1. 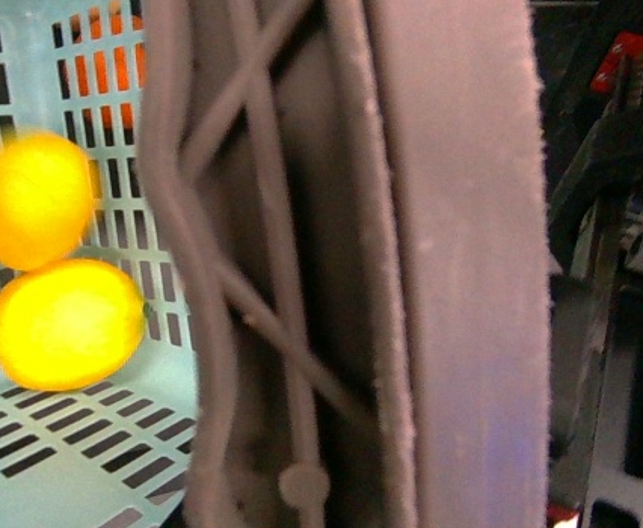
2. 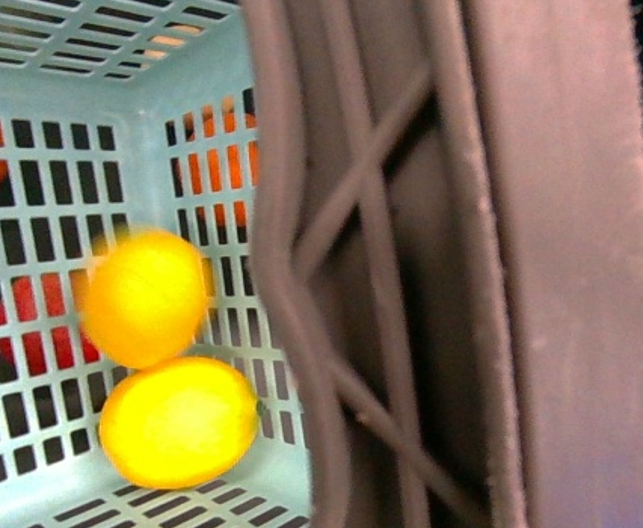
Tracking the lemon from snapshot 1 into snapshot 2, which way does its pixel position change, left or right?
Right

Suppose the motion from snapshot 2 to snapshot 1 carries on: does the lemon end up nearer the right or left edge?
Left

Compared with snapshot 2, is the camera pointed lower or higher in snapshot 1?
Lower

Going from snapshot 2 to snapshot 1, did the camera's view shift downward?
Yes

